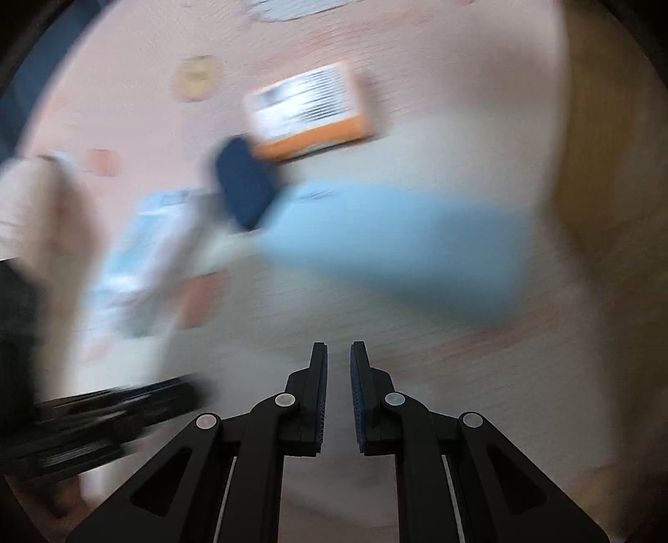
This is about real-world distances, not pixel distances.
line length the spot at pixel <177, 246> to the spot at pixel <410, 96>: 29.9 centimeters.
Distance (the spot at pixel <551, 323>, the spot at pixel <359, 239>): 12.6 centimeters.
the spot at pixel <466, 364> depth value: 11.6 centimeters.
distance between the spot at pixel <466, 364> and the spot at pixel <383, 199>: 10.5 centimeters.
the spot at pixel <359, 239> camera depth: 14.3 centimeters.
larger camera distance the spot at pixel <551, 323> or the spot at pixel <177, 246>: The spot at pixel <177, 246>.
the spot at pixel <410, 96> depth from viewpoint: 22.9 centimeters.
